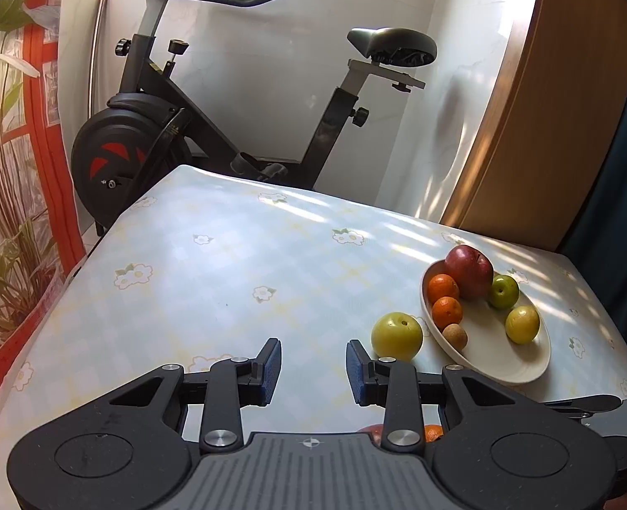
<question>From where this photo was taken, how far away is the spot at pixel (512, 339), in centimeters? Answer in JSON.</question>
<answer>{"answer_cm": 31.5}</answer>
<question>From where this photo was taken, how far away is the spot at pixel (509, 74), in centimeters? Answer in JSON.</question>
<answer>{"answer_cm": 40.0}</answer>
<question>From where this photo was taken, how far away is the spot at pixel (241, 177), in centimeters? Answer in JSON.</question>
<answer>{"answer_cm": 65.1}</answer>
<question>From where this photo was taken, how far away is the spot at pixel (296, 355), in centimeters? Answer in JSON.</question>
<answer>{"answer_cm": 26.7}</answer>
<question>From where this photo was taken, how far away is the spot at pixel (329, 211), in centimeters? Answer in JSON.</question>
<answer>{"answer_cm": 48.0}</answer>
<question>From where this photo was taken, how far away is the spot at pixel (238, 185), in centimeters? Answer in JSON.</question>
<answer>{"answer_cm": 49.6}</answer>
